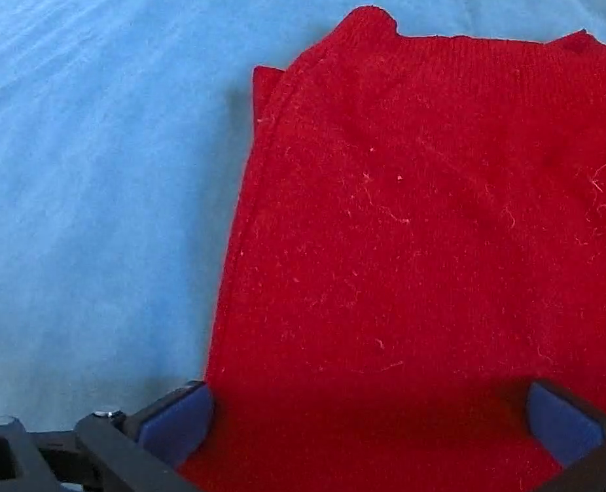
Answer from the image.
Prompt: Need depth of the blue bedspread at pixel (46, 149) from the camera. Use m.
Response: It's roughly 0.224 metres from the lens.

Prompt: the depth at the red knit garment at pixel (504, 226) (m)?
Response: 0.158 metres from the camera.

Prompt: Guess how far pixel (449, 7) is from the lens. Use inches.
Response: Roughly 11.5 inches.

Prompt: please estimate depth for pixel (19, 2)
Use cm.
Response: 36.0 centimetres or so.

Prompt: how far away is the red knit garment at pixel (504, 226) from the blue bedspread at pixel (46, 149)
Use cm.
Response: That's roughly 21.7 centimetres.

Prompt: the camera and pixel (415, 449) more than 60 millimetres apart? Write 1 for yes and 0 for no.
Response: 1

